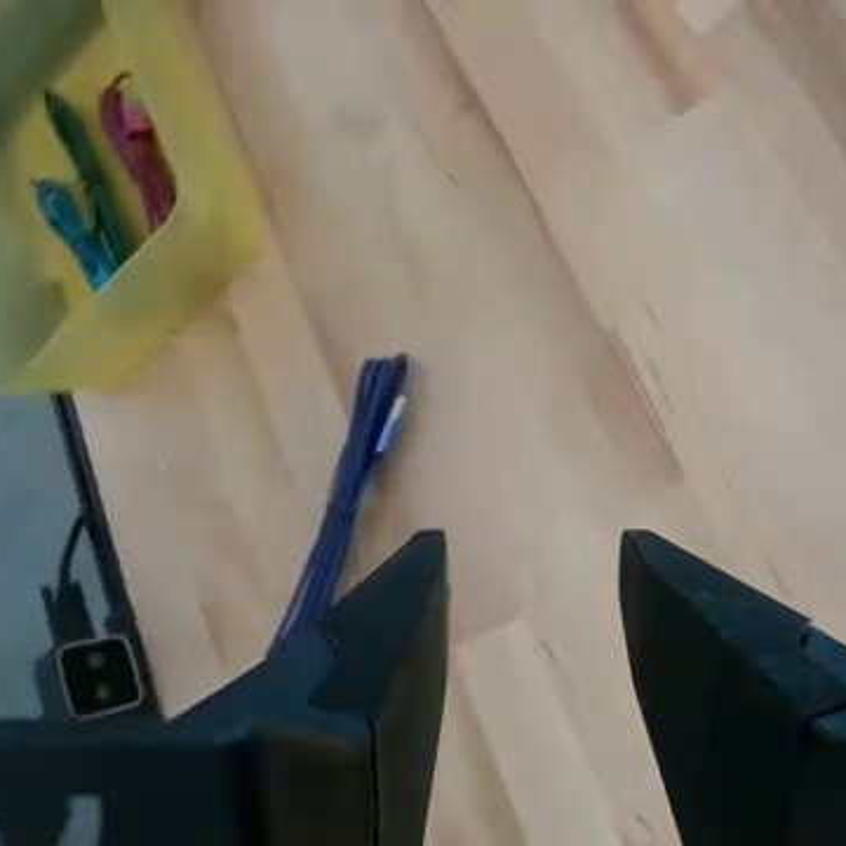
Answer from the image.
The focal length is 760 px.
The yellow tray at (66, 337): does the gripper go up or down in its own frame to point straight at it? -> Down.
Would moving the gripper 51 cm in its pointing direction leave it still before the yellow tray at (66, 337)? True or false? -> False.
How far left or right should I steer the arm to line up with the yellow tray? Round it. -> 23 cm left.
